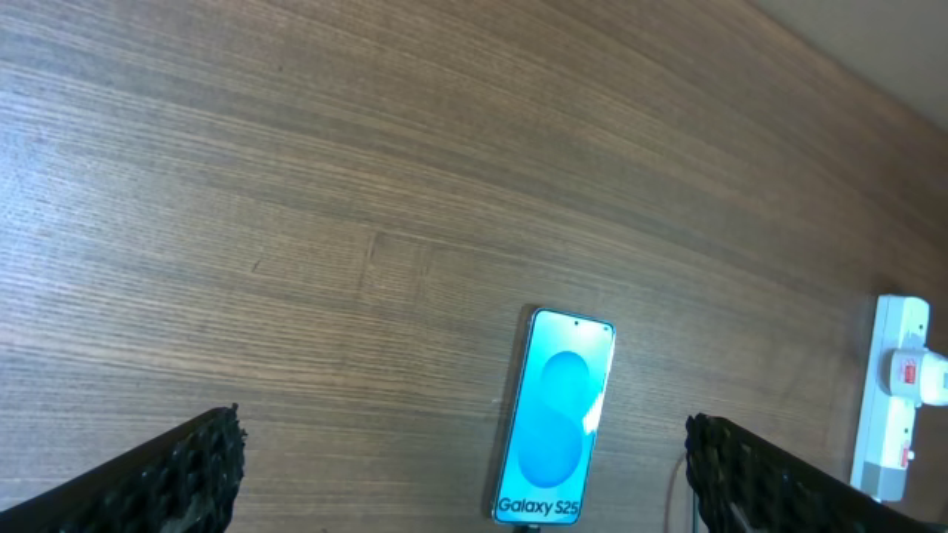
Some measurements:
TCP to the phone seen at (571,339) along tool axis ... 8.3 in.
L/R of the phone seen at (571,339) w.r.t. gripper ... Right.
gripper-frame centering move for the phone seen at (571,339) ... Right by 2.7 in, down by 4.8 in.
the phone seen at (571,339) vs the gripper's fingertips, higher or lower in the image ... Higher.
